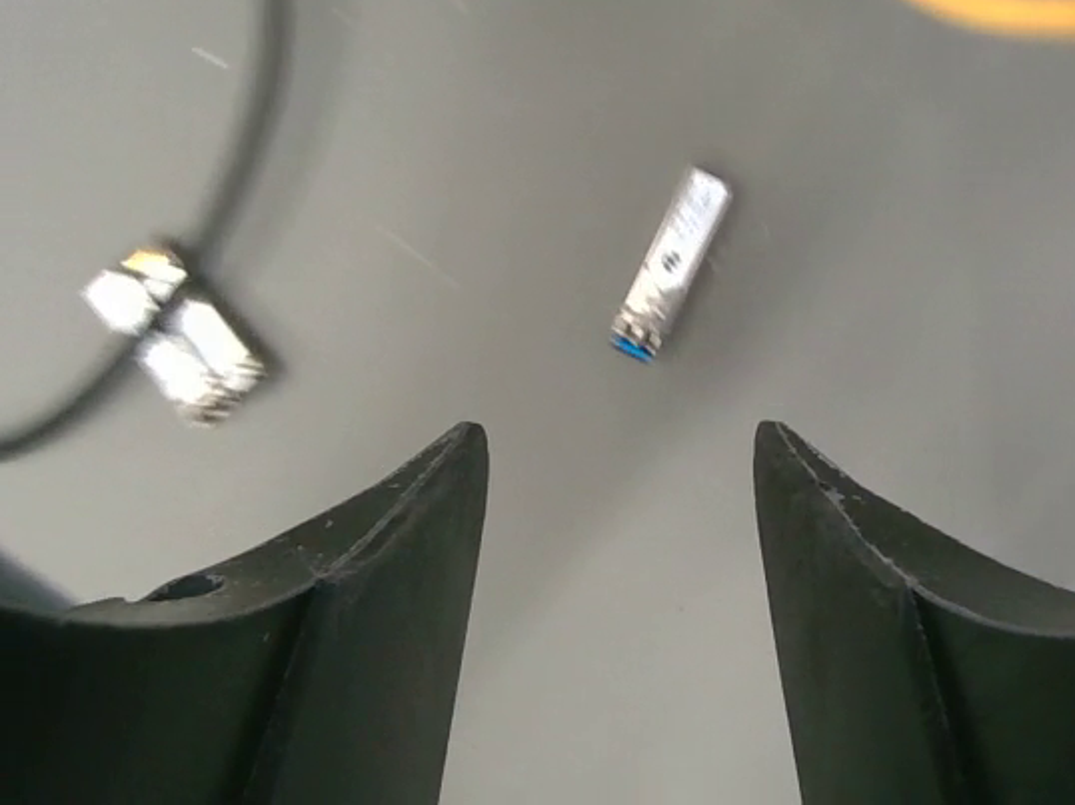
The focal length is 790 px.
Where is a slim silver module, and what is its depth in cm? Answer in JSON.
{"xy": [700, 206], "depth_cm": 23.4}
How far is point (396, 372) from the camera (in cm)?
25.5
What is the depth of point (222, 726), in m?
0.06
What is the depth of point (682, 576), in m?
0.26
